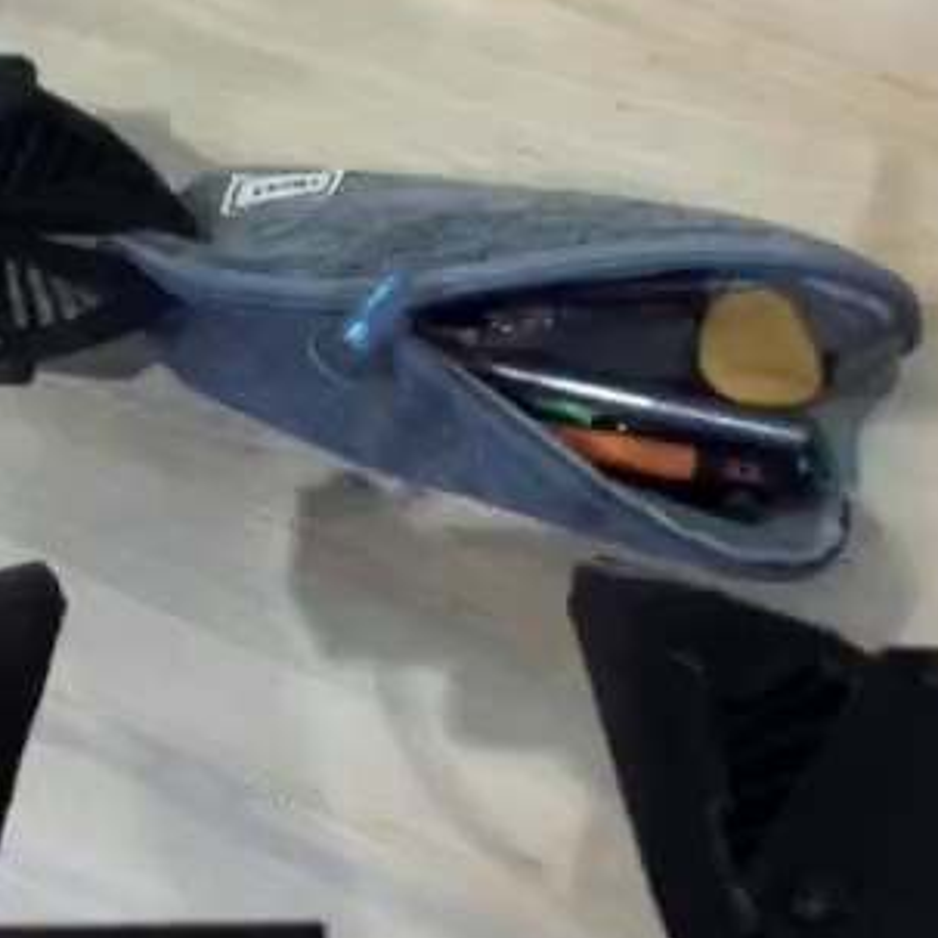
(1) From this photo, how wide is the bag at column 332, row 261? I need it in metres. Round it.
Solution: 0.08 metres
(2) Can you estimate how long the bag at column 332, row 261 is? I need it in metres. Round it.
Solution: 0.20 metres
